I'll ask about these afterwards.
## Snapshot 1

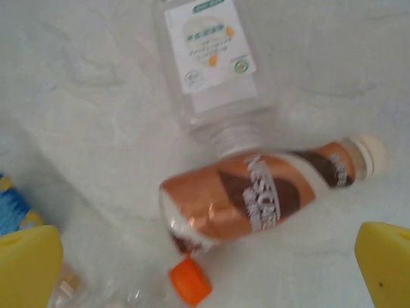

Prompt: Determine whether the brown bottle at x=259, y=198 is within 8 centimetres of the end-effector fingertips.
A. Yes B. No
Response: B

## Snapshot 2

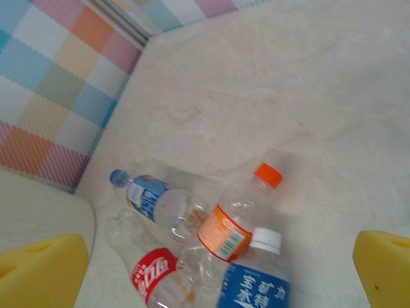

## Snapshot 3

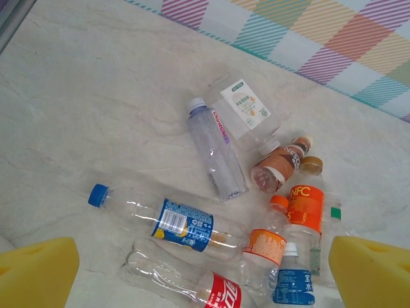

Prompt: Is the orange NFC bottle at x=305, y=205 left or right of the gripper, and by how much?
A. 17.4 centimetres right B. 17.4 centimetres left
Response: A

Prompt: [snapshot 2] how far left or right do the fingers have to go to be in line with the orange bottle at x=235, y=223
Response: 1.9 centimetres right.

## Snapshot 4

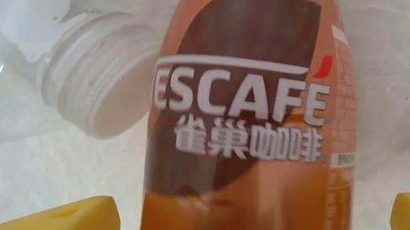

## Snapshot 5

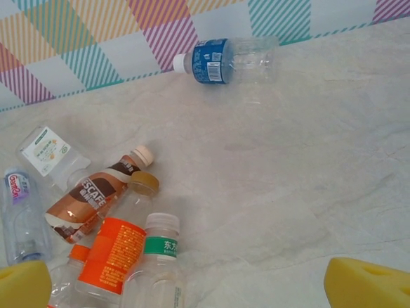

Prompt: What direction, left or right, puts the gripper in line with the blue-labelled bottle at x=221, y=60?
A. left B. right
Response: B

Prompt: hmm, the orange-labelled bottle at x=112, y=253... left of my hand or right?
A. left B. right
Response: A

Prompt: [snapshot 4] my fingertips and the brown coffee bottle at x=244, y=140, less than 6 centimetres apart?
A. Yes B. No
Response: A

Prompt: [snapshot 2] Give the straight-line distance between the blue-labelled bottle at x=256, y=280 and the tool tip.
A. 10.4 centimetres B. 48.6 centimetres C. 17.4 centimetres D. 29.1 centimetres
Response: C

